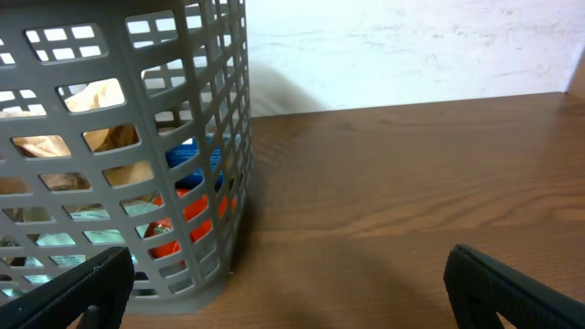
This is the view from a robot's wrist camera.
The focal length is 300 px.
Input: please estimate depth for the spot at (574, 225)
I need it in millimetres. Number only.
Output: 313
Input: How big is the depth gap between the spot at (348, 39) and the spot at (277, 250)? I need it in millimetres. Number only.
Output: 231
Input: The spot at (271, 36) is how far from the camera? I need it in millimetres. Number only.
Output: 547
Input: Depth of the spot at (563, 185) from the viewer? I need it in millimetres. Number only.
Output: 367
Input: what depth is the spot at (67, 40) at
I need it in millimetres. Number only.
Output: 364
Input: Please report the distance between the lens and the spot at (121, 67). I need it in millimetres. Number only.
Output: 129
